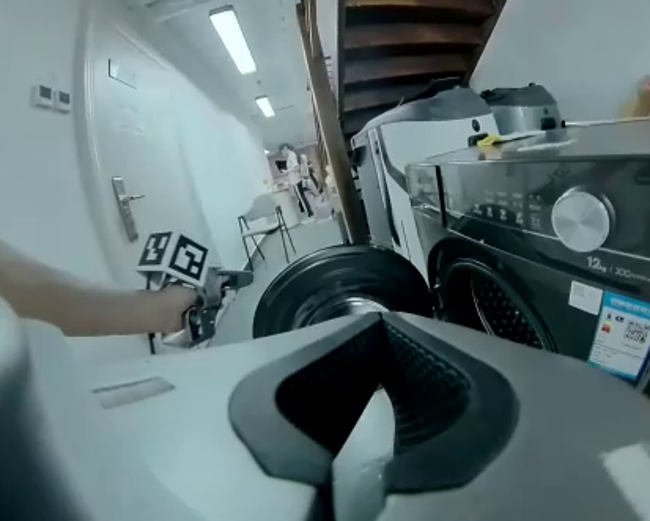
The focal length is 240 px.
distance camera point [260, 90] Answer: It's 325.3cm away.
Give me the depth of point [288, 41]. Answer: Point [288, 41] sits about 204.9cm away.
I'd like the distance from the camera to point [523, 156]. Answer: Point [523, 156] sits about 19.9cm away.
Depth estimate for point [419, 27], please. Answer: Estimated at 97.3cm.
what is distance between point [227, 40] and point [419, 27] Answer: About 160.9cm apart.
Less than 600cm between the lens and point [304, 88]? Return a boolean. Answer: True
